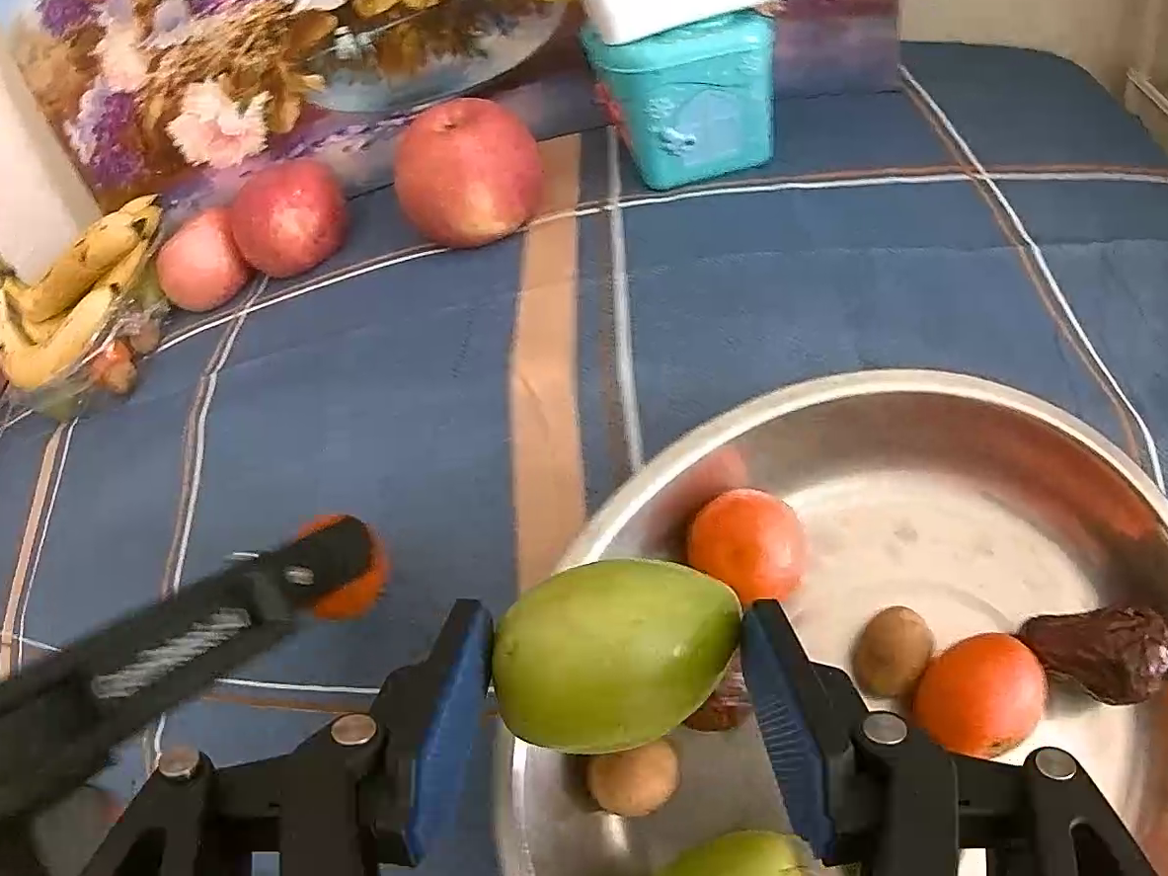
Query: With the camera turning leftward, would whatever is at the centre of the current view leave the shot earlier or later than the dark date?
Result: later
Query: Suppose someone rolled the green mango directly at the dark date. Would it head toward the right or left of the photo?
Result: right
